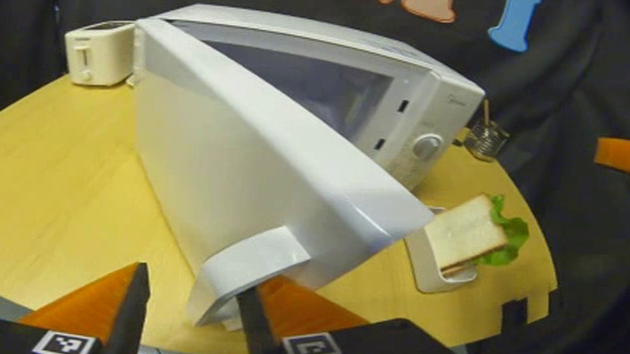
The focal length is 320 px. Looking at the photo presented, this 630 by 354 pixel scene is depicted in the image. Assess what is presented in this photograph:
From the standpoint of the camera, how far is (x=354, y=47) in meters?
0.322

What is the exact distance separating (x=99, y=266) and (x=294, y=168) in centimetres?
24.3

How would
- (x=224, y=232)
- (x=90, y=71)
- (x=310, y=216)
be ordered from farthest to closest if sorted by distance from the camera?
(x=90, y=71), (x=224, y=232), (x=310, y=216)

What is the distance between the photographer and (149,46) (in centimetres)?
22.7

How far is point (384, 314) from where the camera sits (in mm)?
316

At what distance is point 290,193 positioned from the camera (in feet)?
0.439

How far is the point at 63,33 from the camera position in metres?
0.562

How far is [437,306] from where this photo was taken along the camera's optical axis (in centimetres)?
34.5

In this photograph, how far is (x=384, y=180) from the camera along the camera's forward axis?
0.131m

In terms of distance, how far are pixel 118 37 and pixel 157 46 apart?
1.405 feet

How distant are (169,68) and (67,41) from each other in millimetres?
472

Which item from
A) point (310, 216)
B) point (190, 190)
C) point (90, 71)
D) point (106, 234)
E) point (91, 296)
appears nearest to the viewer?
point (91, 296)

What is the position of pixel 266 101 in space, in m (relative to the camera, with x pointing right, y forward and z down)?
(-0.024, 0.160, -0.044)

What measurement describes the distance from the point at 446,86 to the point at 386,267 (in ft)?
0.804

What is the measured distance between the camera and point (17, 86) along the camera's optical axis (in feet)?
1.626

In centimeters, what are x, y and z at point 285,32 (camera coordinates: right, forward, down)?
(-2.1, 30.1, -16.9)

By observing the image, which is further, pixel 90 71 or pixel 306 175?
pixel 90 71

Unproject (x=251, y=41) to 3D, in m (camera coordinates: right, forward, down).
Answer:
(-0.058, 0.303, -0.162)

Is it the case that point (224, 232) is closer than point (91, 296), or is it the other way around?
point (91, 296)

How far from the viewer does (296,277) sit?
14.0cm

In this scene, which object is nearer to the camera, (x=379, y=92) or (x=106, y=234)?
(x=106, y=234)

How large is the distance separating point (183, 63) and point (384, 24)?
641 mm
